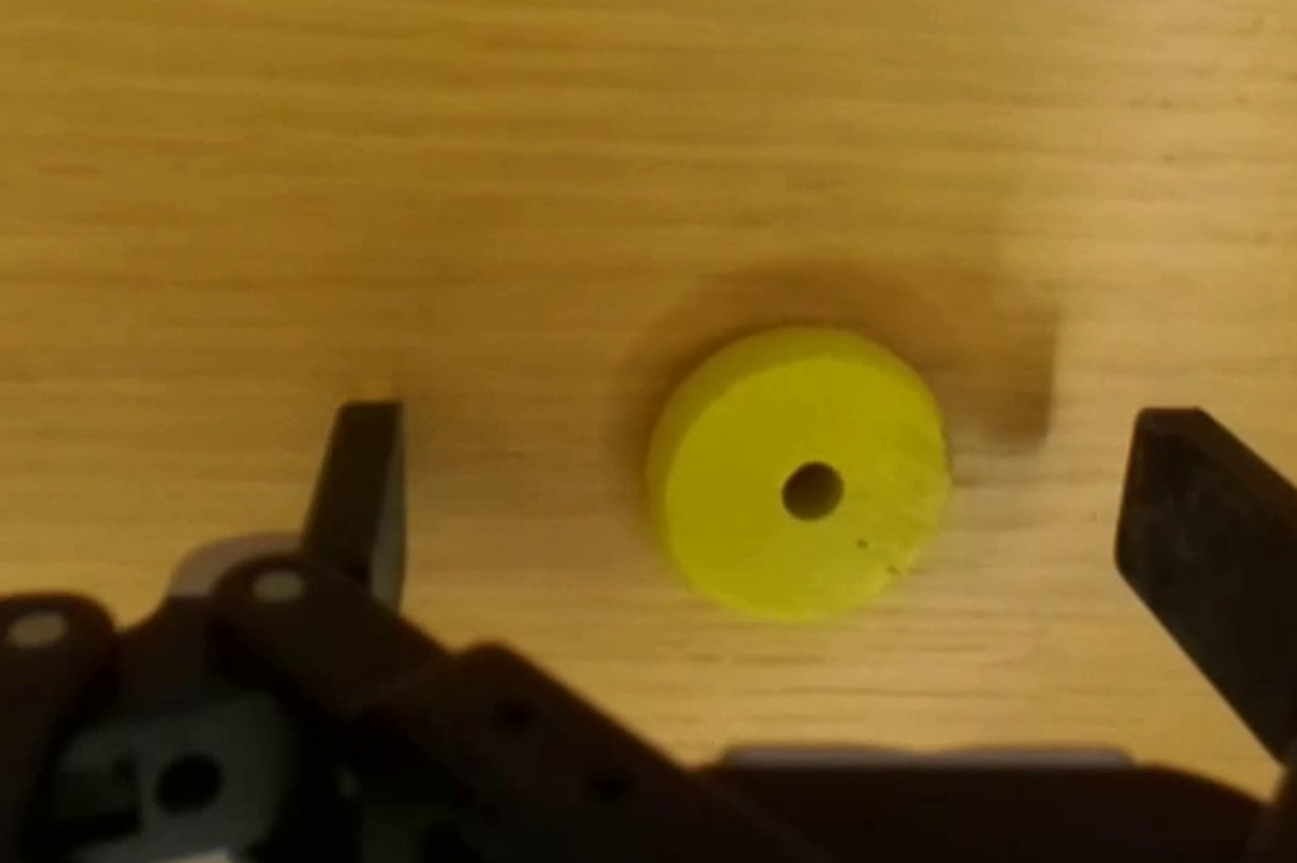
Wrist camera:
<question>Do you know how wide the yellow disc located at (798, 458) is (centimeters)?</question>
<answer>3.5</answer>
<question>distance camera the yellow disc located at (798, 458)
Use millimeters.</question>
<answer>159</answer>
